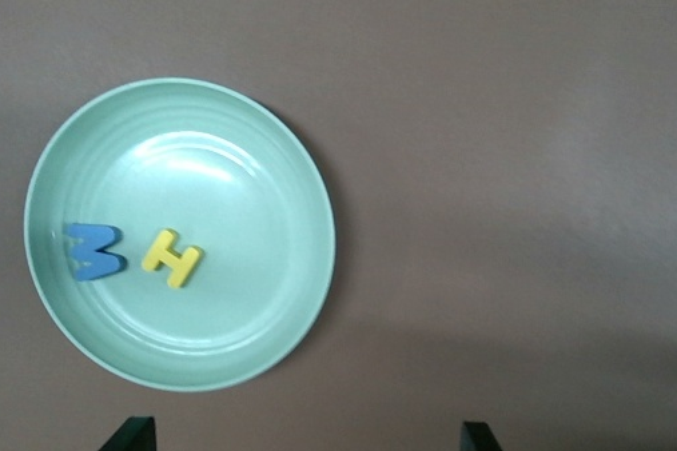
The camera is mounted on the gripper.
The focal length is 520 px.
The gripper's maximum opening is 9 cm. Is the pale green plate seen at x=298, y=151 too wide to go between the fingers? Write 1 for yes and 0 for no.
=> 1
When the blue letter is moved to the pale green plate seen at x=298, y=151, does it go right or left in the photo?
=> Right
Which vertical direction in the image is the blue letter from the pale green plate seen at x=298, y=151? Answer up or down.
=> Down
